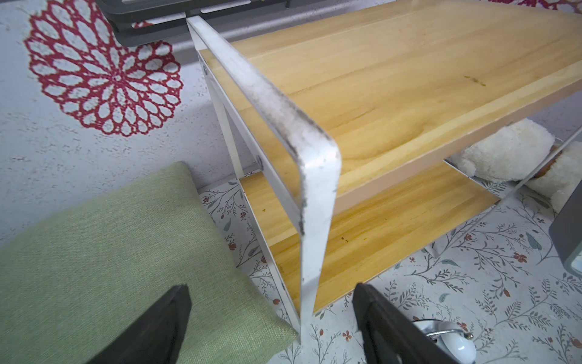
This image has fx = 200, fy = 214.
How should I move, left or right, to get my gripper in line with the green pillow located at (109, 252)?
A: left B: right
A
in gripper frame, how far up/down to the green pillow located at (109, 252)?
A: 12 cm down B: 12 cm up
A
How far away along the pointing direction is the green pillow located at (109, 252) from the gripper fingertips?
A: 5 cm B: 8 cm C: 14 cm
C
